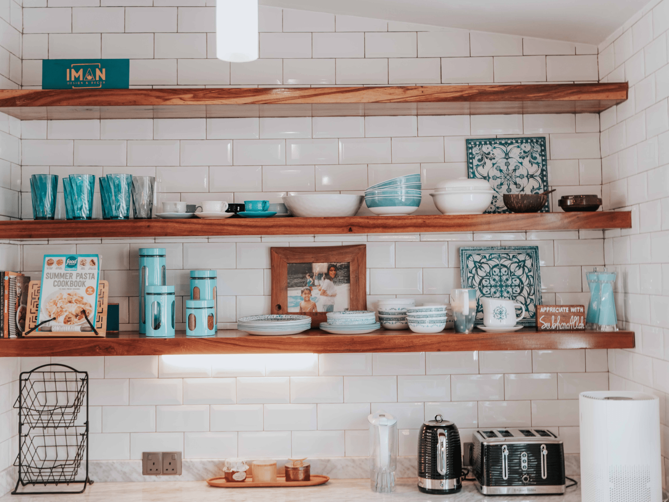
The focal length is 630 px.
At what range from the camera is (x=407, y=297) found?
2.59 metres

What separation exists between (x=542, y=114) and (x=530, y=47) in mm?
285

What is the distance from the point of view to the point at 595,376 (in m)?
2.54

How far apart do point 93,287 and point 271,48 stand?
1.19 meters

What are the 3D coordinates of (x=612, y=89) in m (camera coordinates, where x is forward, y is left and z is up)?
(2.26, -1.02, 0.59)

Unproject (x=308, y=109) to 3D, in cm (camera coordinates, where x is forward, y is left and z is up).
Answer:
(241, 10, 55)

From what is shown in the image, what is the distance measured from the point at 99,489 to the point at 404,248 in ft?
4.99

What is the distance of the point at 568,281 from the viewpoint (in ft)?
8.39

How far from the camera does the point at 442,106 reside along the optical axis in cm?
239

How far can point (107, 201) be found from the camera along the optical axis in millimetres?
2364

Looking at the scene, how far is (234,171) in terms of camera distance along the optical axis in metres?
2.60

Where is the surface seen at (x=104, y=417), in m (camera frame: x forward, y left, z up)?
(2.56, 0.92, -0.67)

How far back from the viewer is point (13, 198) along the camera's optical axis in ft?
8.31

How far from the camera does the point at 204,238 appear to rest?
2.59m

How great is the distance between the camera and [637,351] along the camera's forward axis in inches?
89.1

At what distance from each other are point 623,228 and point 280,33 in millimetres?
1553

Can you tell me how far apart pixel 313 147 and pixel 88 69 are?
91cm

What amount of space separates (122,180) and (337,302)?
0.96 meters
